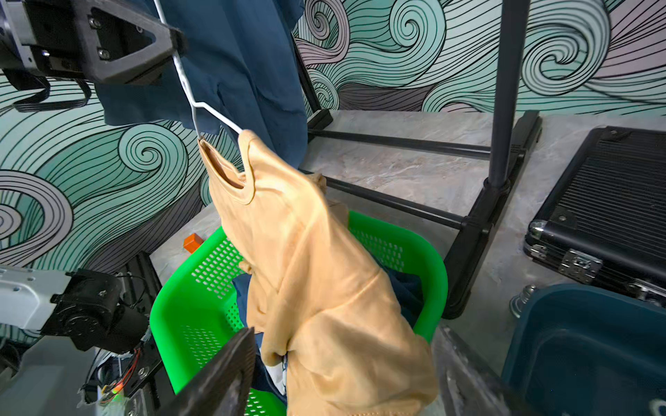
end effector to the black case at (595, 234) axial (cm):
13.8
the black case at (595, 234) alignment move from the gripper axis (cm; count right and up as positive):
(25.6, -4.2)
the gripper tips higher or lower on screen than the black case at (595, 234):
lower
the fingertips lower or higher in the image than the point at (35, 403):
higher
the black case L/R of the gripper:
right
